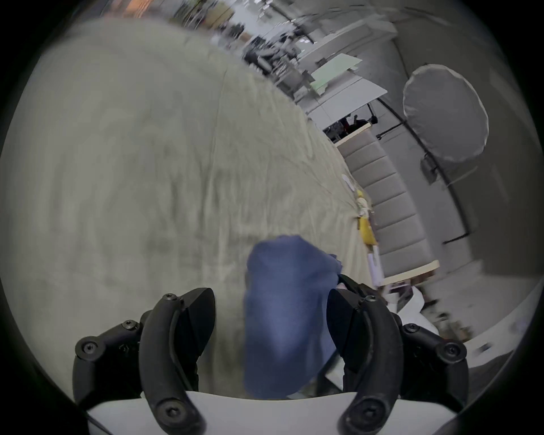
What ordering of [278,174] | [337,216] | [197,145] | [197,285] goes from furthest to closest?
[337,216] → [278,174] → [197,145] → [197,285]

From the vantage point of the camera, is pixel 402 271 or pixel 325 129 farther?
pixel 325 129

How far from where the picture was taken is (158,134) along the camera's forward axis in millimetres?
123

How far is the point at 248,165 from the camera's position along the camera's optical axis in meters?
0.215

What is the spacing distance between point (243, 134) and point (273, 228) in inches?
6.33

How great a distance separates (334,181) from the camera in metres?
0.600

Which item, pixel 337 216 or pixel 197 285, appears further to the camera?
pixel 337 216

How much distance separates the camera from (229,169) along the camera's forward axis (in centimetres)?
18.4

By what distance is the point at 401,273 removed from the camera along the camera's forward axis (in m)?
0.666

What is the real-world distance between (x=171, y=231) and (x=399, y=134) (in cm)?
953.9

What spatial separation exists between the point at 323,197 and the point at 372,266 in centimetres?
50.5

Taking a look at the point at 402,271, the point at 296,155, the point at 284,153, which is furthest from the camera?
the point at 402,271

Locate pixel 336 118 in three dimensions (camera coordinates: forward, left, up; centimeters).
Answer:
(239.2, -114.5, 178.8)

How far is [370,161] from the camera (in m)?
1.021

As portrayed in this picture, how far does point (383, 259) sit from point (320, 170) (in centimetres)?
76.3

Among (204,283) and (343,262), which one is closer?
(204,283)

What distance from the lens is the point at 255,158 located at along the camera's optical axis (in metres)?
0.235

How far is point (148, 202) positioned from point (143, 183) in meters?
0.018

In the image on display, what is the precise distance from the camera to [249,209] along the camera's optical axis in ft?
0.601

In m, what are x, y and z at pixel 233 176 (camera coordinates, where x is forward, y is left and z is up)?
(0.185, 0.046, 0.050)

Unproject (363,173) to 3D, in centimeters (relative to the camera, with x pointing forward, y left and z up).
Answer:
(104.8, -67.6, 33.1)

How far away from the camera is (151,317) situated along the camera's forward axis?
53 millimetres

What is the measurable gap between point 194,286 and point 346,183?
0.852 m
